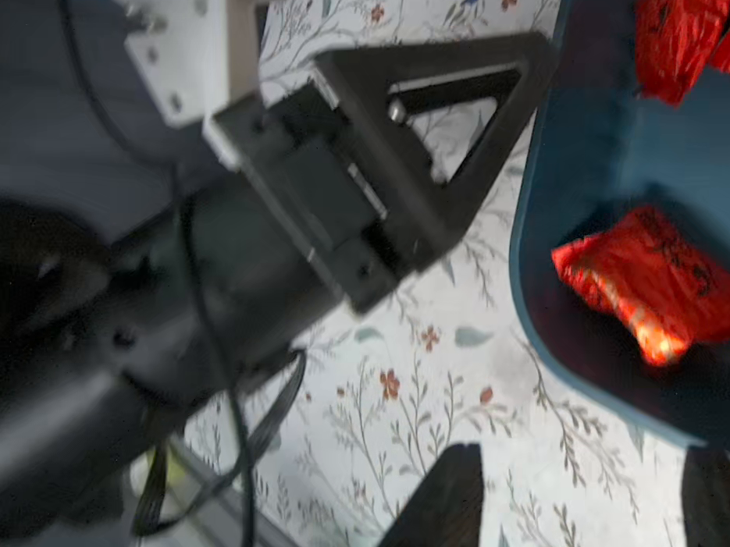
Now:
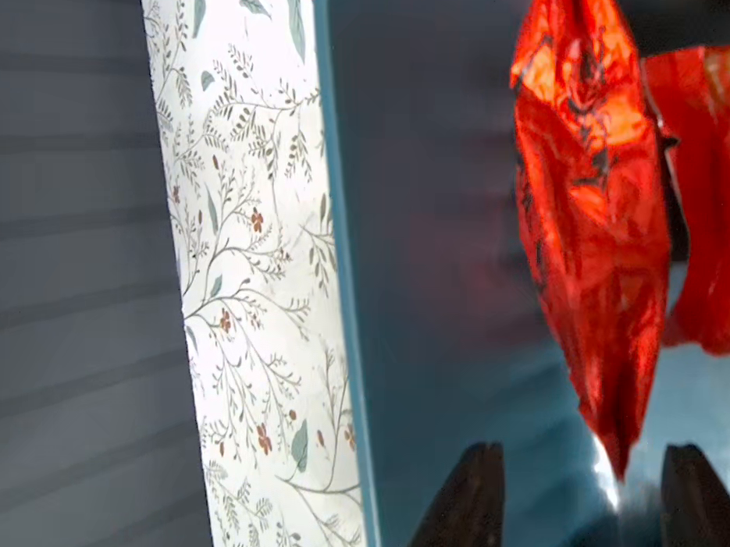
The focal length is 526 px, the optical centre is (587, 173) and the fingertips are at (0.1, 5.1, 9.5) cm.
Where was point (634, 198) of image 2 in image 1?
out of view
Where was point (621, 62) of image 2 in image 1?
out of view
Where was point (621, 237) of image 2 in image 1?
[708, 4]
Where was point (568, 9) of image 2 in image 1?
out of view
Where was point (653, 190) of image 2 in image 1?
out of view
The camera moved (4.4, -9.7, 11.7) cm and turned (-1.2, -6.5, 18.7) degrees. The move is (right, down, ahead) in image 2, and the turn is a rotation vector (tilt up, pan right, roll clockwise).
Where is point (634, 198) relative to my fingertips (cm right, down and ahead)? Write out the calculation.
Same point in image 1: out of view, so can't triangulate
Depth by eye ≈ 8.8 cm
Right of the camera = (x − centre x) × depth ÷ focal length = (634 − 587) × 8.8 ÷ 526 = 0.8 cm
Down from the camera = (y − centre y) × depth ÷ focal length = (198 − 173) × 8.8 ÷ 526 = 0.4 cm
Offset = (right, down, depth) − fingertips = (0.8, 0.4, 8.8) − (0.1, 5.1, 9.5) = (0.7, -4.7, -0.7) cm
Between the fingers? no
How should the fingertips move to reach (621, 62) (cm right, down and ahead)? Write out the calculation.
Same point in image 1: out of view, so can't triangulate
Depth by eye ≈ 9.1 cm
Right of the camera = (x − centre x) × depth ÷ focal length = (621 − 587) × 9.1 ÷ 526 = 0.6 cm
Down from the camera = (y − centre y) × depth ÷ focal length = (62 − 173) × 9.1 ÷ 526 = -1.9 cm
Offset = (right, down, depth) − fingertips = (0.6, -1.9, 9.1) − (0.1, 5.1, 9.5) = (0.5, -7.0, -0.4) cm
Between the fingers? no
